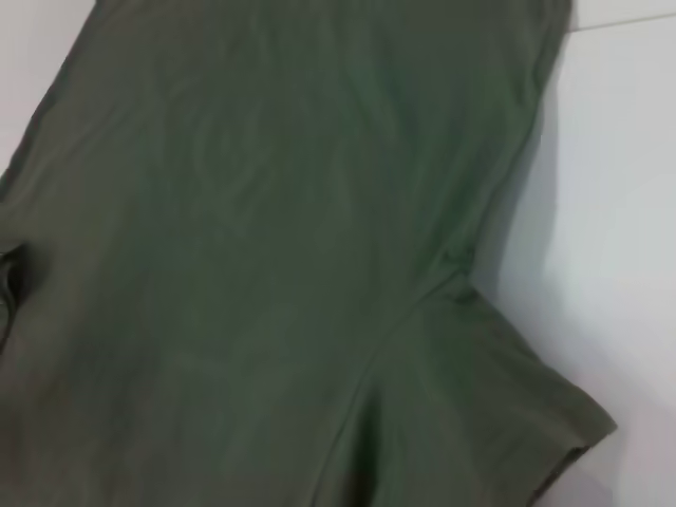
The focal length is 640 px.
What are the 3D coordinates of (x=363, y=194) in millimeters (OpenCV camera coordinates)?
(13, -39, 406)

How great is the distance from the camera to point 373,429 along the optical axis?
33.2 centimetres

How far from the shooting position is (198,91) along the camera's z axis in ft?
1.785

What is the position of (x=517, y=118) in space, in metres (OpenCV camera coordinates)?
(0.100, -0.080, 0.373)

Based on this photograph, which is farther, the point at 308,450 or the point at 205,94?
the point at 205,94

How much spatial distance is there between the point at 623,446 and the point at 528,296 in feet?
0.271

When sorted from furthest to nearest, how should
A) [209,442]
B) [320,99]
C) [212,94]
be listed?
1. [212,94]
2. [320,99]
3. [209,442]

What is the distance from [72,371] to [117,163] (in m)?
0.186

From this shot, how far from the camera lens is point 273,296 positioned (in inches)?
15.94

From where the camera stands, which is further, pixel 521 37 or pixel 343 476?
pixel 521 37

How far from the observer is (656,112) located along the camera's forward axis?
33.8 centimetres

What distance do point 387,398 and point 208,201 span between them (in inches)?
8.64

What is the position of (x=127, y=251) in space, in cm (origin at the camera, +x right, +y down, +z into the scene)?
(-16.7, -0.3, 49.5)

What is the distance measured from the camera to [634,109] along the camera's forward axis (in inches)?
13.59

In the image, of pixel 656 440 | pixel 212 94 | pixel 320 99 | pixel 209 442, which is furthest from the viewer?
pixel 212 94

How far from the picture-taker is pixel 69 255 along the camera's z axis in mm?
530

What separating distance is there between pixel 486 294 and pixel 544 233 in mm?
44

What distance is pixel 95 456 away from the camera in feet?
1.371

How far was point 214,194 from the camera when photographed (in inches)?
18.74

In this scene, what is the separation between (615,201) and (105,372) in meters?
0.345

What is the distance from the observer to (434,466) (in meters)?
0.309

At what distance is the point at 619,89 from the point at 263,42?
291 mm

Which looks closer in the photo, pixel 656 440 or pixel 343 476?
pixel 656 440
